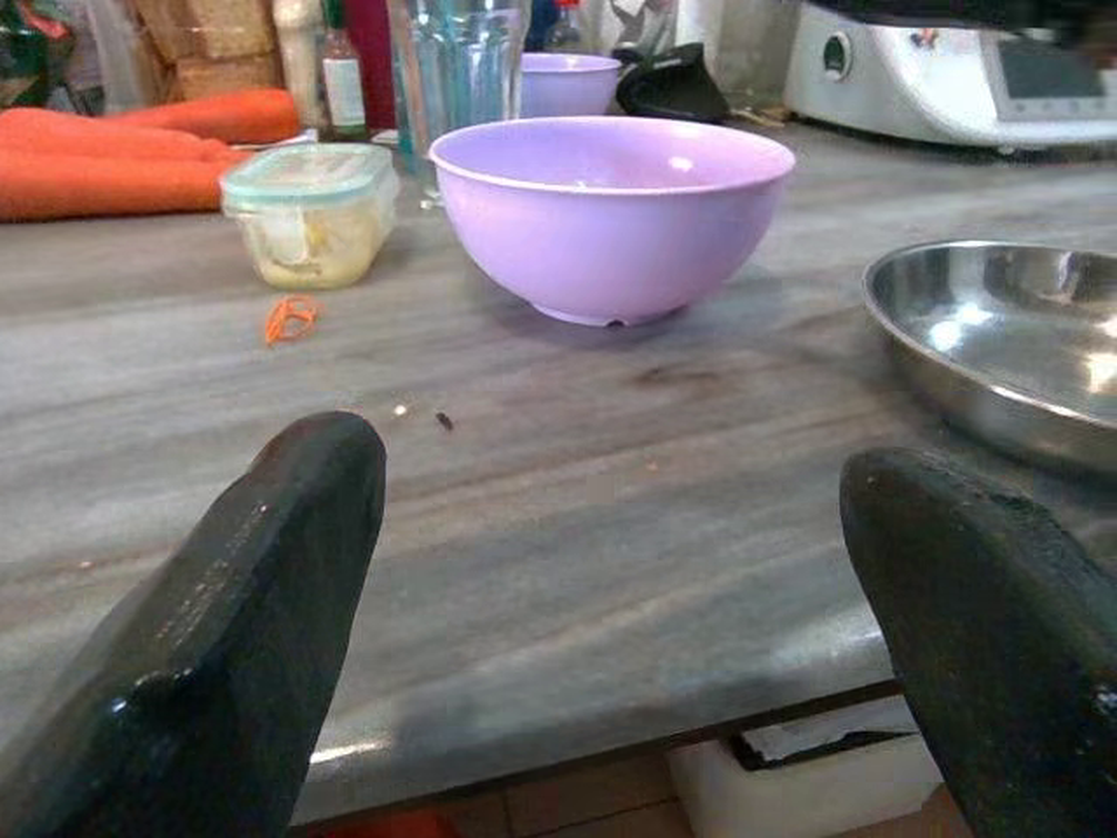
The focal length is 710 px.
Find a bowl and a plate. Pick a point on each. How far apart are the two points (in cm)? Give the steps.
Bowl: at (611, 212), depth ≈ 22.1 cm
Plate: at (993, 343), depth ≈ 25.7 cm
Difference in the image plane ≈ 14.7 cm
Depth difference = 25.7 - 22.1 = 3.6 cm
Straight-line distance = √(difference in the image plane² + depth difference²) = √(14.7² + 3.6²) = 15.1 cm
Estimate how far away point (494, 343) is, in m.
0.27
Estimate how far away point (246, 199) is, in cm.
29.0
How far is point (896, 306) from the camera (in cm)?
26.3
